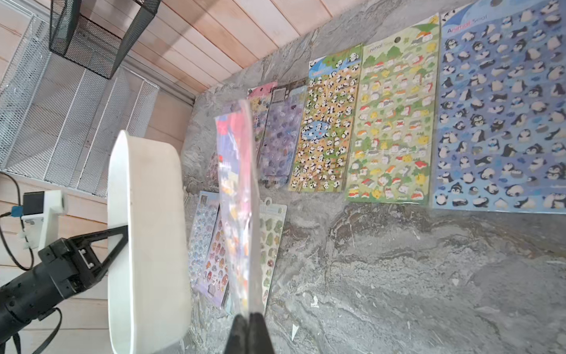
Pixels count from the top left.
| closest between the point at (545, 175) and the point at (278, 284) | point at (545, 175) |
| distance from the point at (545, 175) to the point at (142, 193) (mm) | 360 |
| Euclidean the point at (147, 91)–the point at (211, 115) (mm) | 199 |
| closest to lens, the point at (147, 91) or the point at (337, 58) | point at (337, 58) |
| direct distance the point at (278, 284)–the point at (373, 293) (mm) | 146 |
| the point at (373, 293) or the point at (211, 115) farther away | point at (211, 115) |
